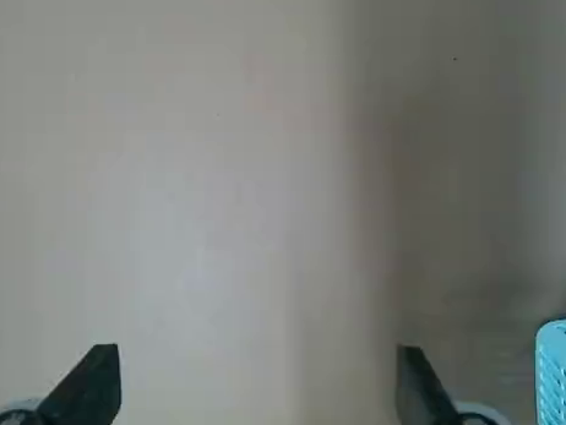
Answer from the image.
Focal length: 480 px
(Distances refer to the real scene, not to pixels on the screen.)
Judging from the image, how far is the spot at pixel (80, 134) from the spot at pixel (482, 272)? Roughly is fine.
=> Approximately 54 centimetres
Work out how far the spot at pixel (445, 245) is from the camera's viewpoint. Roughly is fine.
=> Approximately 61 centimetres
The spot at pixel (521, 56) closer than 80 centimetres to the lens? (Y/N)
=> Y
